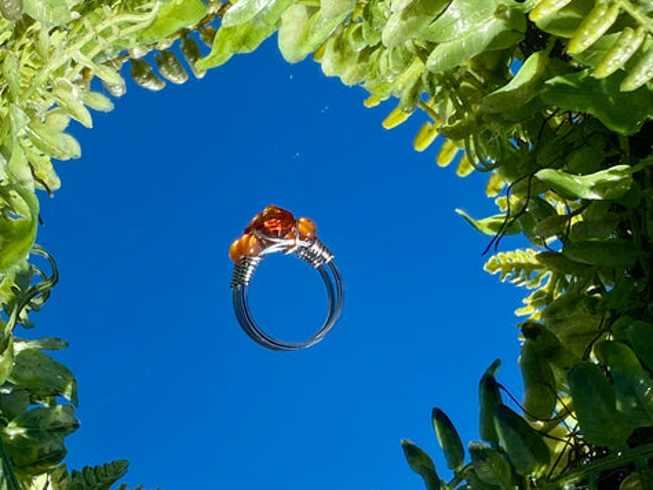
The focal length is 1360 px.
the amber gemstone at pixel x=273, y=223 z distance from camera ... 24.7 centimetres
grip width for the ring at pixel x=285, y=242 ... 1.9 centimetres
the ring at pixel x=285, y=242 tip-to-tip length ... 2.7 centimetres
